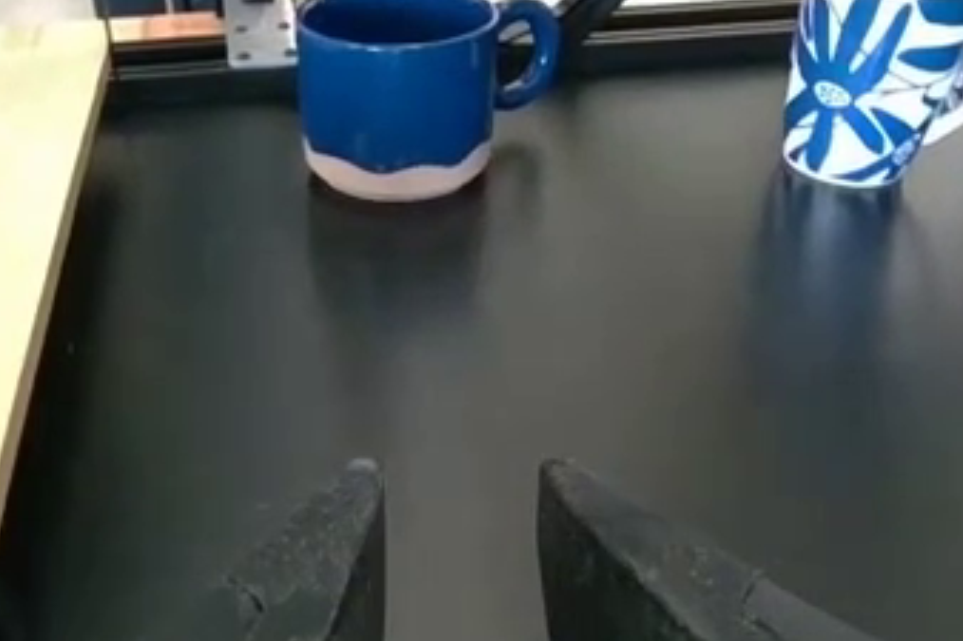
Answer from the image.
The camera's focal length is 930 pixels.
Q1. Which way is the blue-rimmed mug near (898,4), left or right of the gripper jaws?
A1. Looks like right.

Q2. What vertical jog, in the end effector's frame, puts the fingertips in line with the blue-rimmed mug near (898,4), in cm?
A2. It's 5.6 centimetres up in the gripper's frame.

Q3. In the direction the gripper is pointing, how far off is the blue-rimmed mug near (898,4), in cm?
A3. Still 35.8 centimetres.

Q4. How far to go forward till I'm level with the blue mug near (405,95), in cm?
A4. 36.5 centimetres.

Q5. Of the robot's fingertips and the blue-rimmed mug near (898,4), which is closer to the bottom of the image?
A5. The robot's fingertips are nearer the bottom of the image than the blue-rimmed mug near (898,4).

